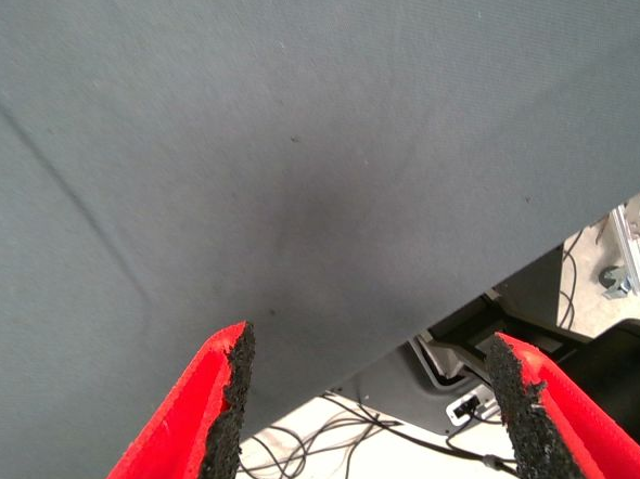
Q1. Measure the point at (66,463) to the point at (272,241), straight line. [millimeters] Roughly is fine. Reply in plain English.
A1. Just about 109mm.

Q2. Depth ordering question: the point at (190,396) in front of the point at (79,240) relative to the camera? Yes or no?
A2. Yes

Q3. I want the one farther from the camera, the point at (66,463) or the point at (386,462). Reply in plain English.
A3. Probably the point at (386,462).

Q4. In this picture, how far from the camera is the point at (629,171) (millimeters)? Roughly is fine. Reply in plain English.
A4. About 168mm.

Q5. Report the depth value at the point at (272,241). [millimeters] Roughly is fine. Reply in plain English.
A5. About 146mm.

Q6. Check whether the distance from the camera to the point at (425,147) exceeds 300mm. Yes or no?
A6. No

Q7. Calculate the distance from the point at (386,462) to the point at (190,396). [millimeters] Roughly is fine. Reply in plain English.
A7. Just about 1319mm.

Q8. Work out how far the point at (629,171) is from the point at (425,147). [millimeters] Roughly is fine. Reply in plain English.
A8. That's roughly 91mm.

